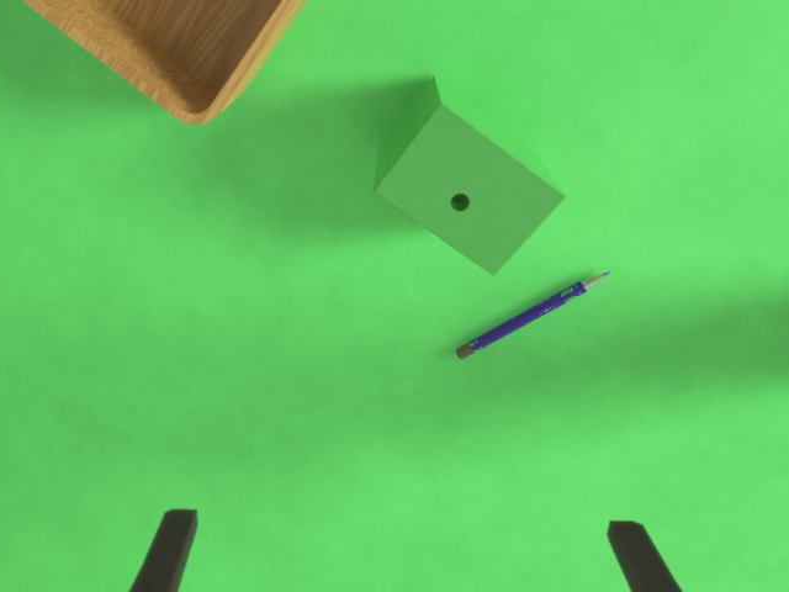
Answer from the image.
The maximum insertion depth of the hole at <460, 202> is 1 cm.
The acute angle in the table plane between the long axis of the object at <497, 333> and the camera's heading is 55°.
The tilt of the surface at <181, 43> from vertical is 90°.
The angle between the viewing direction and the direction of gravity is 27°.
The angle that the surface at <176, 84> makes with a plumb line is 0°.
